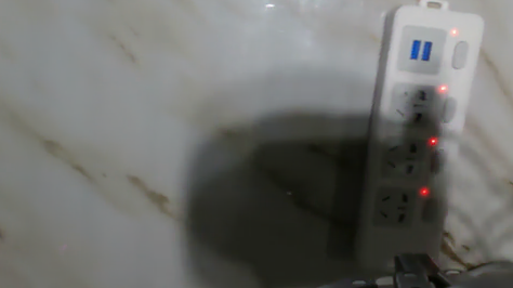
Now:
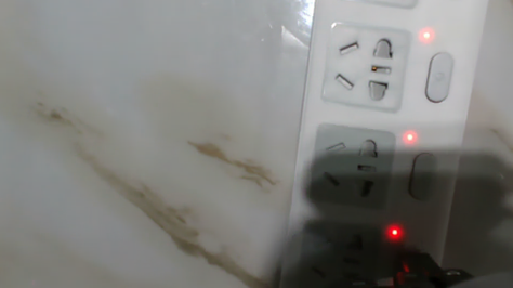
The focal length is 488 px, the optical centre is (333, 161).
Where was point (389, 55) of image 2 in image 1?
[422, 99]
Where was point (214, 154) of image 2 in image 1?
[318, 150]
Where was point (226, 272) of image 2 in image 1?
[323, 217]
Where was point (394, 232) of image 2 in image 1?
[424, 192]
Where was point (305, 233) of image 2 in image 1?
[376, 194]
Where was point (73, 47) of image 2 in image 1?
[239, 91]
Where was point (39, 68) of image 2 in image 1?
[219, 103]
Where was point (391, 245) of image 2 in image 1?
[422, 199]
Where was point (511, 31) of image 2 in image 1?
[485, 78]
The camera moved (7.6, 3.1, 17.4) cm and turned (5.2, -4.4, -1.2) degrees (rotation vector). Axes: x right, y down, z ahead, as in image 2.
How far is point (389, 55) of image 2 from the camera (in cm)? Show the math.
Same point in image 1: (422, 99)
Lens distortion: small
Corrected for the turn = (422, 99) rotated by (-5.2, 4.4, 1.2) degrees = (461, 145)
Parallax in y = 145 - 55 = 90 px
Pixels from centre = 145 - 161 = -16 px
Depth = (focal length * move down - pixels from centre * move ahead) / parallax = (488 * 3.1 - (-16) * 17.4) / 90 = (1512.8 - (-278.4)) / 90 = 1791.2 / 90 = 19.9 cm
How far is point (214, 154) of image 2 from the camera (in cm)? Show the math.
Same point in image 1: (318, 150)
Lens distortion: small
Corrected for the turn = (318, 150) rotated by (-5.2, 4.4, 1.2) degrees = (355, 194)
Parallax in x = 355 - 214 = 141 px
Pixels from centre = 355 - 333 = 22 px
Depth = (focal length * move right - pixels from centre * move ahead) / parallax = (488 * 7.6 - 22 * 17.4) / 141 = (3708.8 - 382.8) / 141 = 3326 / 141 = 23.6 cm
